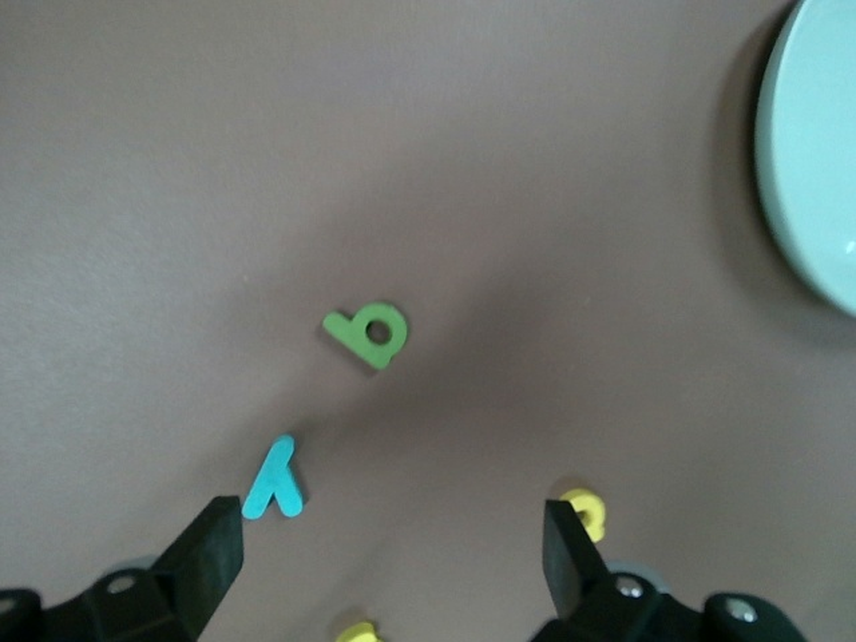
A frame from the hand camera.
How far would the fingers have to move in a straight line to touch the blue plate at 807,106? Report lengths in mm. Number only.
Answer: 283
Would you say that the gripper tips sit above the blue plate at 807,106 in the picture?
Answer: no
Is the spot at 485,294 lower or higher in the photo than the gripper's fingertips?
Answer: higher
